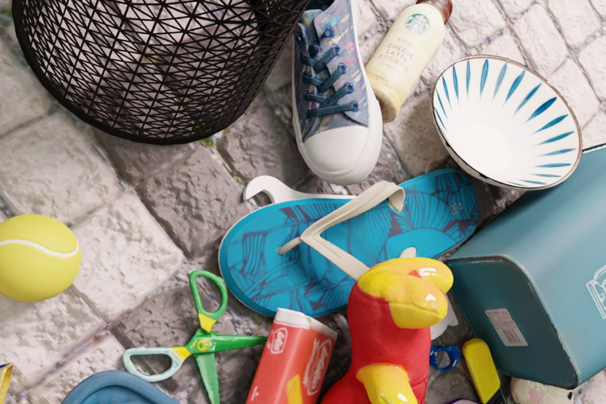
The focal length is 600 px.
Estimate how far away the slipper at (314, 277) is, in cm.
58.8
